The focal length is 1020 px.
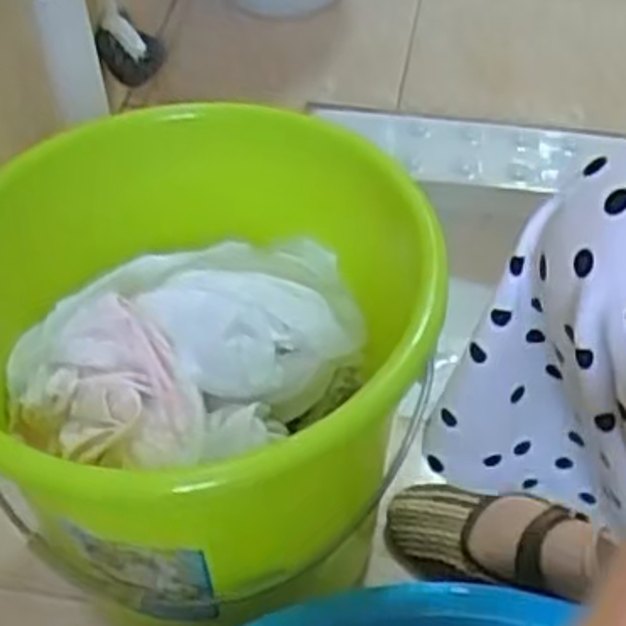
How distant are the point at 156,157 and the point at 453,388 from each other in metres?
0.285

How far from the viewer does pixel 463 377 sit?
53.4 cm

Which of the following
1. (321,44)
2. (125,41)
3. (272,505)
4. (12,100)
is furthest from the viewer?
(321,44)

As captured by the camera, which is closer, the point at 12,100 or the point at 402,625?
the point at 402,625

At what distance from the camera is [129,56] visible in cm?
109.7

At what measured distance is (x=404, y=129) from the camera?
115.3 centimetres

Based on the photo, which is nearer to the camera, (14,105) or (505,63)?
(14,105)

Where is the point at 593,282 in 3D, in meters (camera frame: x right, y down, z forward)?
(0.112, -0.012, 0.405)

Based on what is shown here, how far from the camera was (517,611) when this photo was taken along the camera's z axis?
0.618 metres

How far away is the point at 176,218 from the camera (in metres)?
0.745

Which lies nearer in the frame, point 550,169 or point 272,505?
point 272,505

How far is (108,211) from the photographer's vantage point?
72.9 centimetres

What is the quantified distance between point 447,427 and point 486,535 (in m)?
0.240

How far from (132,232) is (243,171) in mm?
95

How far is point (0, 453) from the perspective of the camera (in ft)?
1.798

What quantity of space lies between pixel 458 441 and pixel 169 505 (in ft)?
0.518

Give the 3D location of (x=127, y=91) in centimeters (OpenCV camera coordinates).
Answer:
(-20.2, -24.1, 110.9)

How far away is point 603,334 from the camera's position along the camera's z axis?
0.412 metres

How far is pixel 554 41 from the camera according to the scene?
1287 mm

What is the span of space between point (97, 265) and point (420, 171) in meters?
0.486

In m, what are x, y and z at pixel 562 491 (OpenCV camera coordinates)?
(0.150, 0.107, 0.617)

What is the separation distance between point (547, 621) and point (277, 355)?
0.792ft

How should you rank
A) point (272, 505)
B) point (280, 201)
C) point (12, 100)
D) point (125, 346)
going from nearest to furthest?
point (272, 505) → point (125, 346) → point (280, 201) → point (12, 100)
